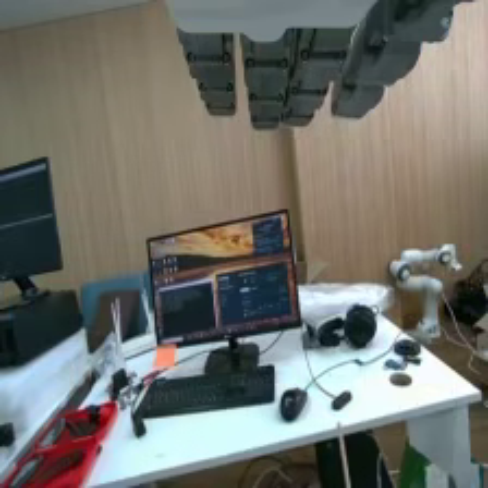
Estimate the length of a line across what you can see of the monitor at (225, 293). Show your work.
Actual size ~ 51.1 cm
Edges: (155, 300), (296, 286)
Apparent size = sqrt((296 - 155)**2 + (300 - 286)**2) = 142 px
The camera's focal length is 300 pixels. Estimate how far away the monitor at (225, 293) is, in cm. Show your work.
Depth = focal length * actual size / apparent size = 300 * 51.1 / 142 = 108.0 cm
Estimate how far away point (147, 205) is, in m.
2.569
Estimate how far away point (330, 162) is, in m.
2.455
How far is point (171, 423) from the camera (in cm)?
85.3
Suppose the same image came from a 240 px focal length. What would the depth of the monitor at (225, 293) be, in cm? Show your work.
Depth = focal length * actual size / apparent size = 240 * 51.1 / 142 = 86.4 cm
